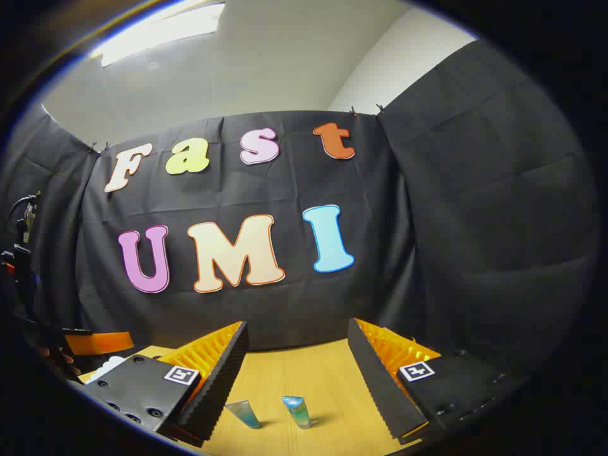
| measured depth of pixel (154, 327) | 0.575 metres |
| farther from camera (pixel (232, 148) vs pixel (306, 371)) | pixel (232, 148) |
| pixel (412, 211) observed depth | 0.845 metres |
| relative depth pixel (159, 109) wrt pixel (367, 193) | 0.765 metres |
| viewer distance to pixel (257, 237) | 0.743 metres |
